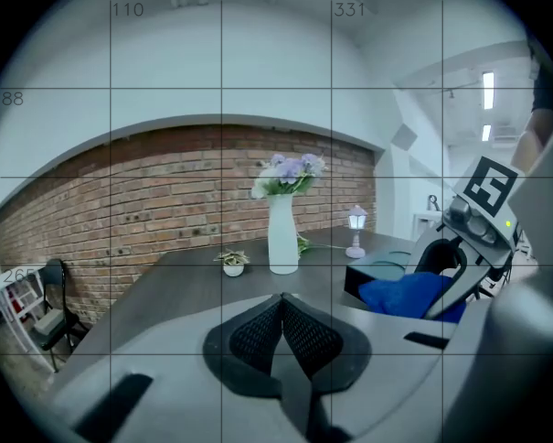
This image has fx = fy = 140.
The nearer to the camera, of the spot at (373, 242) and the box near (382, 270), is the box near (382, 270).
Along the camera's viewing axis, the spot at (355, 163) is 104.7 cm out.
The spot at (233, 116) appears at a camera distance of 58.9 cm.
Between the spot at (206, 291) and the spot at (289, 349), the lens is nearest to the spot at (289, 349).
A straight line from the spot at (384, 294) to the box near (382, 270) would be 16.7 cm long.
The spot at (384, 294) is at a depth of 11.1 cm.
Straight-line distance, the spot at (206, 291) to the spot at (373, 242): 71.6 cm.
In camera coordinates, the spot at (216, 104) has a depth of 53.2 cm.
